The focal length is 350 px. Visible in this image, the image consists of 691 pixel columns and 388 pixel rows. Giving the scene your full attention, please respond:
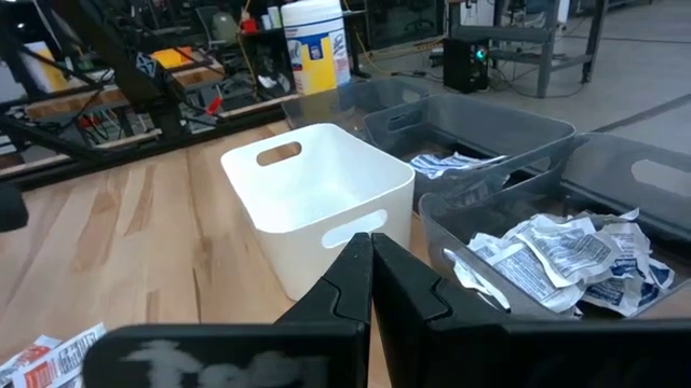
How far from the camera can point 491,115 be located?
15.91 inches

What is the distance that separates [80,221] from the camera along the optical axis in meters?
0.471

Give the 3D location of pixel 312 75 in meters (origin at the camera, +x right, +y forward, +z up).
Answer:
(-0.056, 0.625, 0.206)

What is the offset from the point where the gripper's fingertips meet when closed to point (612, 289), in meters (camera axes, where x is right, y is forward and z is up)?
(0.165, 0.117, -0.046)

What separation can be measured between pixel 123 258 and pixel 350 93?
1.396 ft

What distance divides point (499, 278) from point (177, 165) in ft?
1.835

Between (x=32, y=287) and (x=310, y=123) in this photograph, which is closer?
(x=32, y=287)

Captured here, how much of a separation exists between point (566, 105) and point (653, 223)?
131.94 inches

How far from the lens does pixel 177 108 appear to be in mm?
663

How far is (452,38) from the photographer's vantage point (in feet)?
11.483

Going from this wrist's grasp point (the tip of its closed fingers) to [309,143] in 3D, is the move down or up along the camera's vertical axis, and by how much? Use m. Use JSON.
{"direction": "up", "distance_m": 0.076}

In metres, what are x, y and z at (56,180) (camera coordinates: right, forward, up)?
(-0.507, 0.612, 0.019)

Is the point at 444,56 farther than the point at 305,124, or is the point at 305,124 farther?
the point at 444,56

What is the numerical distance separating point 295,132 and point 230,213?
12.8cm

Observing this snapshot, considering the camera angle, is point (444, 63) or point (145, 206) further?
point (444, 63)

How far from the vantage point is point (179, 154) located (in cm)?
64.1

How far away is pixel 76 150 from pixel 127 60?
21.3 cm

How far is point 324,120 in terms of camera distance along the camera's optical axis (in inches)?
23.59

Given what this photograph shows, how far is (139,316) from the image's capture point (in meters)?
0.301

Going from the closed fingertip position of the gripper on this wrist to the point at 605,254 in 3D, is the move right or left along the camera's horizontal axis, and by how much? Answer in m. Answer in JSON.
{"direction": "right", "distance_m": 0.143}

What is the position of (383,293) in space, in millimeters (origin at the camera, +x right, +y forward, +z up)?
(10, 84, -25)

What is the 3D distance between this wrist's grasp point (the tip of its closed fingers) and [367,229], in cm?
17.2

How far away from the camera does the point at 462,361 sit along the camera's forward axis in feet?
0.149

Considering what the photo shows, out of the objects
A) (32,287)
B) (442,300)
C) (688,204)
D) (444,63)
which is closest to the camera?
(442,300)

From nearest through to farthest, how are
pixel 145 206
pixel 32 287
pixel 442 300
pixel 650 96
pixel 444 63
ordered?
pixel 442 300 < pixel 32 287 < pixel 145 206 < pixel 650 96 < pixel 444 63

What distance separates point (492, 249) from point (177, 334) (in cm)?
23.8

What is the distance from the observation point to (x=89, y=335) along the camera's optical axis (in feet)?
0.903
